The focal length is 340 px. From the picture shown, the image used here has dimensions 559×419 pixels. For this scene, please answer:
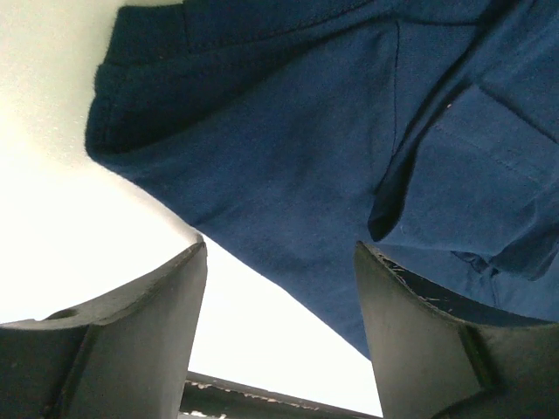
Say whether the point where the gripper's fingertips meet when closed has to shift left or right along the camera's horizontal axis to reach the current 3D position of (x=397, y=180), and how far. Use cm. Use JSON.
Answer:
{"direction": "right", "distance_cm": 6.3}

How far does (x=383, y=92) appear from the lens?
127mm

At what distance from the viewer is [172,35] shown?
0.095m

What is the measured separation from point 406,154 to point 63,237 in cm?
13.9

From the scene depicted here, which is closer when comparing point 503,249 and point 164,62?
point 164,62

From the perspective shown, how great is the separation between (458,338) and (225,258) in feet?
0.357

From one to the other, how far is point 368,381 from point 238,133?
0.288m

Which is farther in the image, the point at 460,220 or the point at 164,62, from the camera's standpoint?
the point at 460,220

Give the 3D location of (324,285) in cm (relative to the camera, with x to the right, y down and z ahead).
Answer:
(3.4, 4.2, 18.7)

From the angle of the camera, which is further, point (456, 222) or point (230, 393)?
point (230, 393)

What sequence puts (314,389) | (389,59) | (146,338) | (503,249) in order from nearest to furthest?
(146,338), (389,59), (503,249), (314,389)

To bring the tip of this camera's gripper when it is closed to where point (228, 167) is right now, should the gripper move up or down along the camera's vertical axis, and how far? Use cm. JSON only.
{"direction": "up", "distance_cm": 3.3}

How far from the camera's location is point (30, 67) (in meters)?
0.092

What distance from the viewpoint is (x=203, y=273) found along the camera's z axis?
14.9 centimetres

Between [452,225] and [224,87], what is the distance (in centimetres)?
13.5

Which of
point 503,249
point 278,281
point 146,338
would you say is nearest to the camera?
point 146,338

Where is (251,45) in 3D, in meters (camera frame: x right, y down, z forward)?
(-0.004, -0.050, 0.104)

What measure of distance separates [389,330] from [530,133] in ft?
0.421

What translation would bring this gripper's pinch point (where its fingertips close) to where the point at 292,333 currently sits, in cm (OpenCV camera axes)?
(2.0, 6.1, 6.1)

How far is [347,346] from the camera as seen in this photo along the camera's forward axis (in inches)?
9.85

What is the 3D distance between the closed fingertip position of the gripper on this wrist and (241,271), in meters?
0.021

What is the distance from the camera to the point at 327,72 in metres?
0.116

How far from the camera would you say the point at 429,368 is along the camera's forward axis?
72 mm

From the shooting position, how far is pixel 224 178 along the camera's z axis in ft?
0.407

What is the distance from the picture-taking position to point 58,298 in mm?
135

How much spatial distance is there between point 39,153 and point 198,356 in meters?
0.136

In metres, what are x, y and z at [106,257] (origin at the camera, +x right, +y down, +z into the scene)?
(-0.060, 0.019, 0.132)
